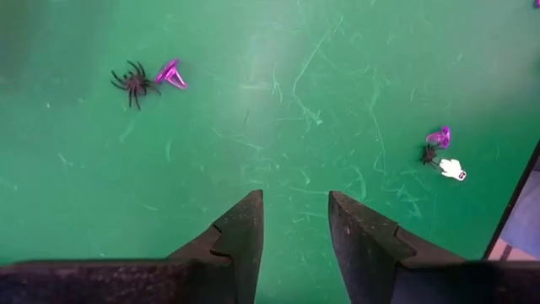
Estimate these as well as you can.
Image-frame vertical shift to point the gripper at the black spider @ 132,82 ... up
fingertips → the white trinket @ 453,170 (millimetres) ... 283
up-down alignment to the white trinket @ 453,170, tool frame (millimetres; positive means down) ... 68
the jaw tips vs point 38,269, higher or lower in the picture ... higher
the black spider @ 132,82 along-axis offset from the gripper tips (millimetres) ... 115
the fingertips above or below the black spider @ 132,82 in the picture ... below
